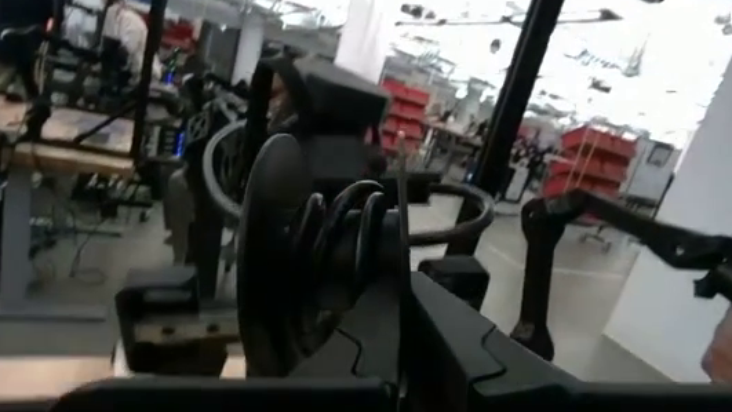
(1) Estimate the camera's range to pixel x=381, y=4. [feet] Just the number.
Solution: 16.2
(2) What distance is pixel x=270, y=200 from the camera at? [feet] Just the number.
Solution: 0.4
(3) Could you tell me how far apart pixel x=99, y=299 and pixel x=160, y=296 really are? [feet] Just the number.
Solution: 7.4
